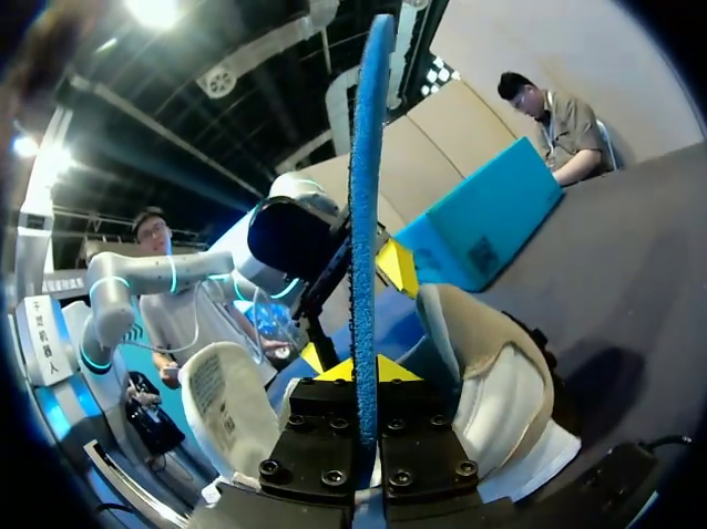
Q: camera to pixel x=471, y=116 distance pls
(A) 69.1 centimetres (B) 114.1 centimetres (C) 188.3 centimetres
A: C
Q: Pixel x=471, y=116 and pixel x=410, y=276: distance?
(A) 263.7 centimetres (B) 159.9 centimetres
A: A
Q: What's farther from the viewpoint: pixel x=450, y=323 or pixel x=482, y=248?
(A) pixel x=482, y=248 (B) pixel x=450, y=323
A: A
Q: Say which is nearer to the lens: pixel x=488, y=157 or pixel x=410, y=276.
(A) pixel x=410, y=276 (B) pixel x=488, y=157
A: A
